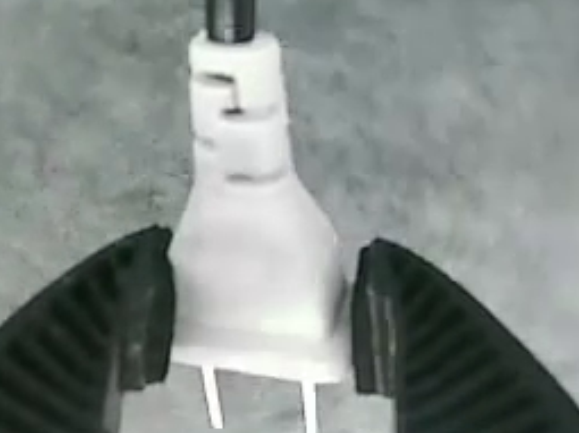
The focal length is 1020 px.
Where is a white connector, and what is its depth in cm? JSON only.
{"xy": [255, 243], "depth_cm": 11.7}
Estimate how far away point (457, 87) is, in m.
0.167
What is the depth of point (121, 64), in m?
0.172
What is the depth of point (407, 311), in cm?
11.3
